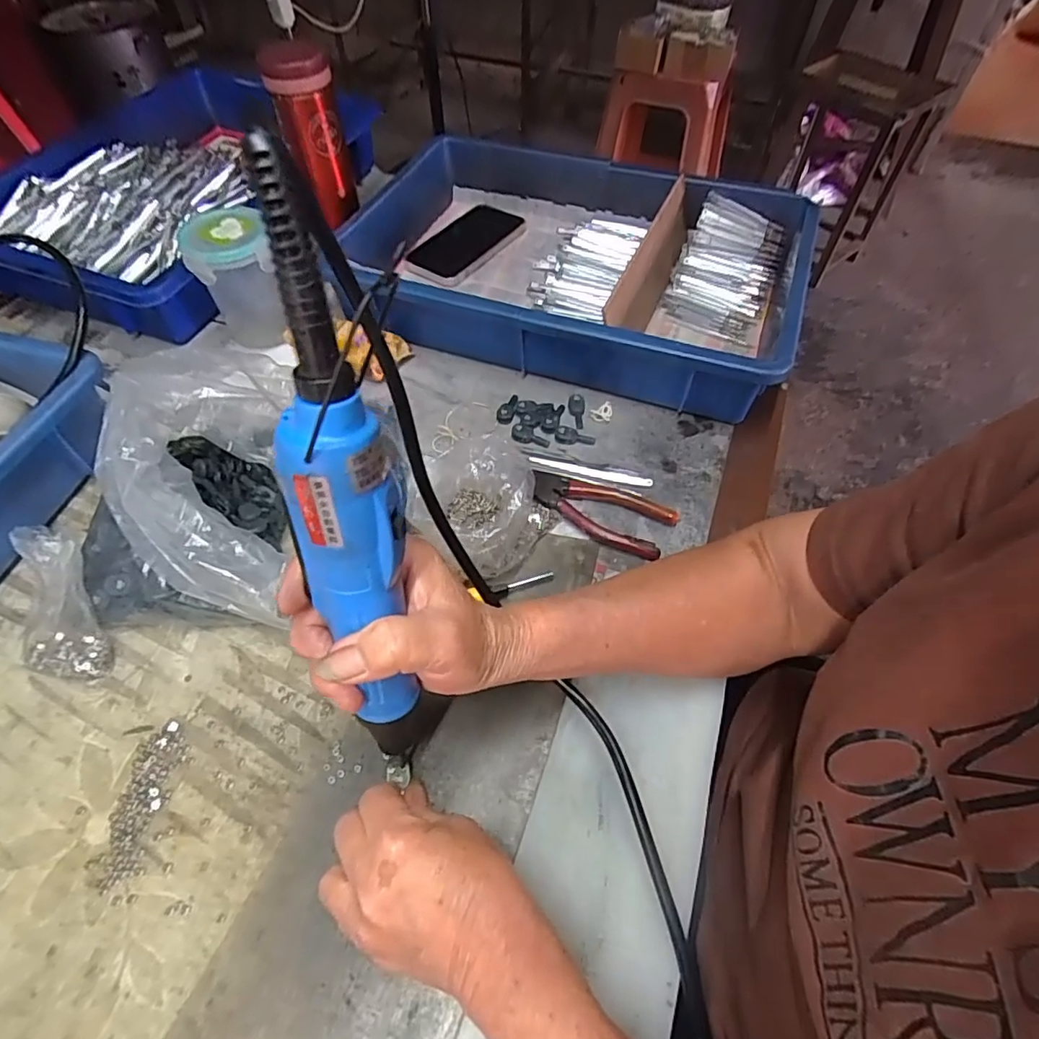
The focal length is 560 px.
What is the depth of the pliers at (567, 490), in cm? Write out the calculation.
Opposite edges: (533, 470), (675, 525)
Real span parallel to the image plane ≈ 12.0 cm
Span in pixels = sqrt((675 - 533)^2 + (525 - 470)^2) = 152 px
Depth = focal length * real span / span in pixels = 560 * 12.0 / 152 = 44.2 cm
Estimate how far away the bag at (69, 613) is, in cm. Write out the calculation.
Opposite edges: (56, 531), (70, 680)
Real span parallel to the image plane ≈ 9.7 cm
Span in pixels = sqrt((70 - 56)^2 + (680 - 531)^2) = 150 px
Depth = focal length * real span / span in pixels = 560 * 9.7 / 150 = 36.2 cm
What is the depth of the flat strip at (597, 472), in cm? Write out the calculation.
Opposite edges: (529, 463), (653, 483)
Real span parallel to the image plane ≈ 10.6 cm
Span in pixels = sqrt((653 - 529)^2 + (483 - 463)^2) = 126 px
Depth = focal length * real span / span in pixels = 560 * 10.6 / 126 = 47.1 cm
